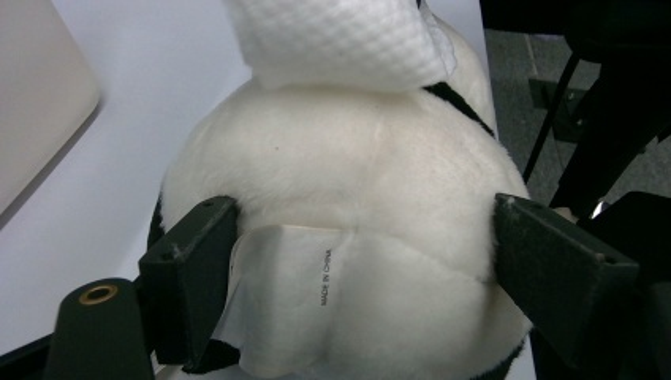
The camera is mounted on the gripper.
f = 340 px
Estimate depth: the sewn-in label. In centimeters, please. Around 8.4 centimetres
